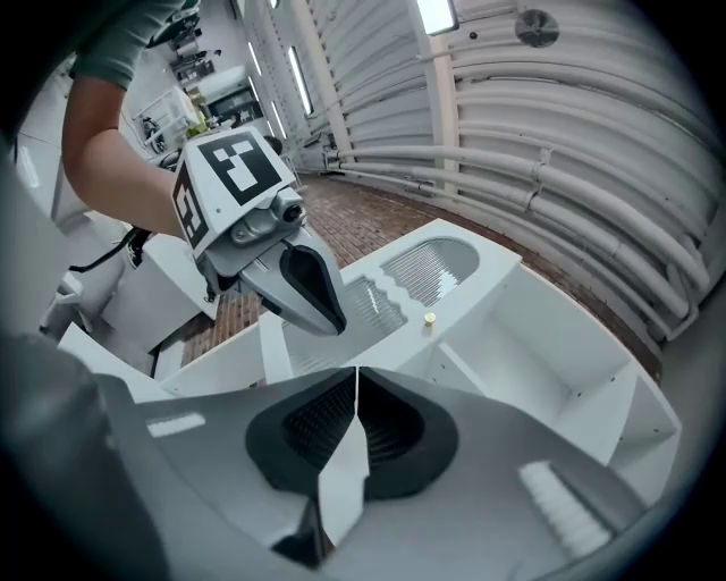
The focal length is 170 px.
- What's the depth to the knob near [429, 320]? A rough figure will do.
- Approximately 29 cm.
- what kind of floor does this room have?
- It looks like a reddish-brown brick floor.
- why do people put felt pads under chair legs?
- They keep the legs from scratching the floor and cut down on noise.
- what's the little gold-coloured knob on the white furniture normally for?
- pulling a door open
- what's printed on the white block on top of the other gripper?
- It has black and white square markers, like fiducial tags.
